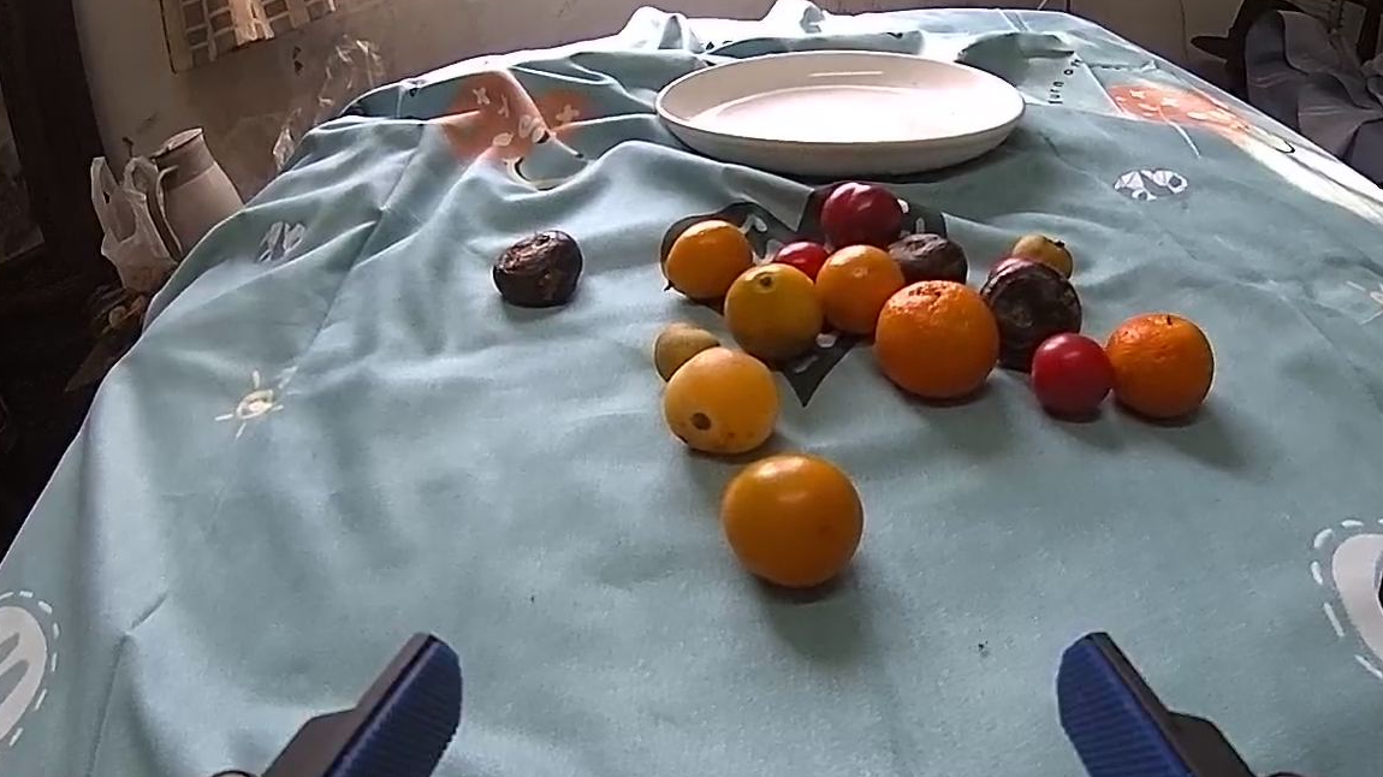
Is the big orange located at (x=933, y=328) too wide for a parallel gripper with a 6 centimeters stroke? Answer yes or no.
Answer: No.
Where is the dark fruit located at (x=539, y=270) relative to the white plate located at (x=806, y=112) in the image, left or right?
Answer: left
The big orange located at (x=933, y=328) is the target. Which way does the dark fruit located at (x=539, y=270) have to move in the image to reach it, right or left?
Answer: right
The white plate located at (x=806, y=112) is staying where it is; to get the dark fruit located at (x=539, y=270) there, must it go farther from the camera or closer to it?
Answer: farther
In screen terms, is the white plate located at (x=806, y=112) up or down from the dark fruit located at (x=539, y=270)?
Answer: up
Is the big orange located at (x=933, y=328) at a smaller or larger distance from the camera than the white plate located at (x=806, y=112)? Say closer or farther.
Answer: closer
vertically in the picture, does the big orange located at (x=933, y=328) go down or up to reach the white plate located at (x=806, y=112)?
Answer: up
